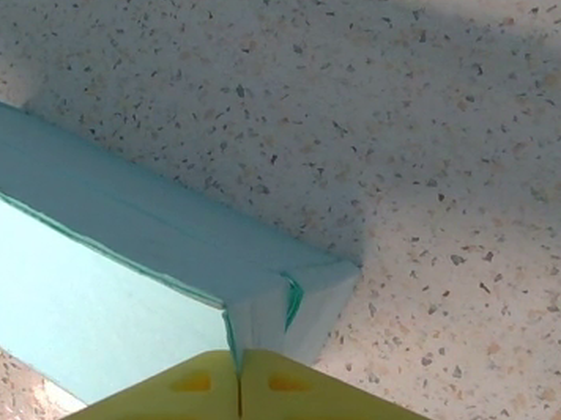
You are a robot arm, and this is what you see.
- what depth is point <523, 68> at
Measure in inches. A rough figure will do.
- around 8 inches
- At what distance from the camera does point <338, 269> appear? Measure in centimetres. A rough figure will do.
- around 20 centimetres
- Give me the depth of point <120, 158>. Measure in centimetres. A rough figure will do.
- around 24 centimetres
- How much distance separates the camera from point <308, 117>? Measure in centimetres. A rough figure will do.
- around 23 centimetres
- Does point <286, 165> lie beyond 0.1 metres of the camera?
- yes
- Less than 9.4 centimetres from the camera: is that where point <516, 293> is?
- no
